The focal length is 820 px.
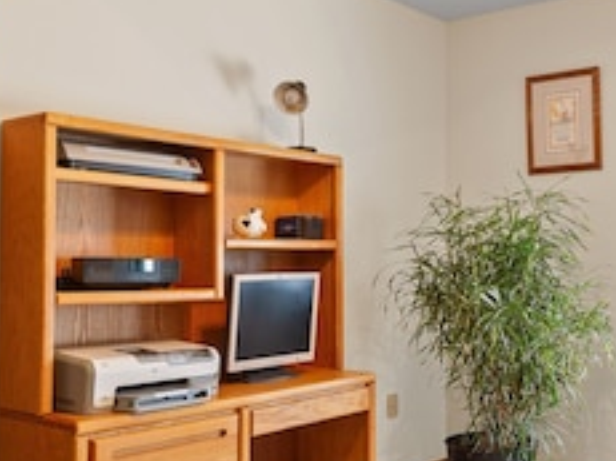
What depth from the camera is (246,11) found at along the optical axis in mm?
3676

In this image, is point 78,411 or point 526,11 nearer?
point 78,411

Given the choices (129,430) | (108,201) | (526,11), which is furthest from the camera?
(526,11)

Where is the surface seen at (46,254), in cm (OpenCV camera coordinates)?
(-76, 8, 271)

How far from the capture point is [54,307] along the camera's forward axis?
282 centimetres

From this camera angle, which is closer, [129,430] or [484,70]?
[129,430]

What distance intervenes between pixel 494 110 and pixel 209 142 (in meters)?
1.86

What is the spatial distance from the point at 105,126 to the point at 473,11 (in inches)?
93.0

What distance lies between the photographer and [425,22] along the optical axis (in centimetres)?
451

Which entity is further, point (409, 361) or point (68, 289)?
point (409, 361)

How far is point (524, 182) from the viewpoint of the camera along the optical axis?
4210mm

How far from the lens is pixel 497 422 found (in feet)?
11.3

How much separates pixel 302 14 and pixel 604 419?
7.88ft

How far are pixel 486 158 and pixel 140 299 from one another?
221 cm

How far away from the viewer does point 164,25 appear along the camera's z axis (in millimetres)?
3395

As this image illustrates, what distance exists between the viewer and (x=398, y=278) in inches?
168

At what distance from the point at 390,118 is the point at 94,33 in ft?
5.30

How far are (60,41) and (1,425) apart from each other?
130 centimetres

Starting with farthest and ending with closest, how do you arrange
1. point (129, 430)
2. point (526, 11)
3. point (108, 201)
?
point (526, 11) → point (108, 201) → point (129, 430)

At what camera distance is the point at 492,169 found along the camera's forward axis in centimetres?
437

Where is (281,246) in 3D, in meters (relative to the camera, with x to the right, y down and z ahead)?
(-0.08, 0.07, 3.37)

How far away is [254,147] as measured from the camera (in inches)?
129

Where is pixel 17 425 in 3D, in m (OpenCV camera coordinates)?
(-0.87, 0.61, 2.80)
